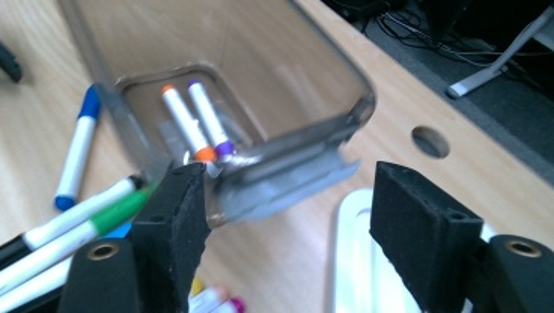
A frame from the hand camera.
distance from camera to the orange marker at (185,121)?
30.8 centimeters
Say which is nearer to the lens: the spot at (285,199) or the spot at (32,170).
the spot at (285,199)
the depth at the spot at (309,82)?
27.4 centimeters
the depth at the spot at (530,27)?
155.3 centimeters
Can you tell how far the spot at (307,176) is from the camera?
19.7 centimeters
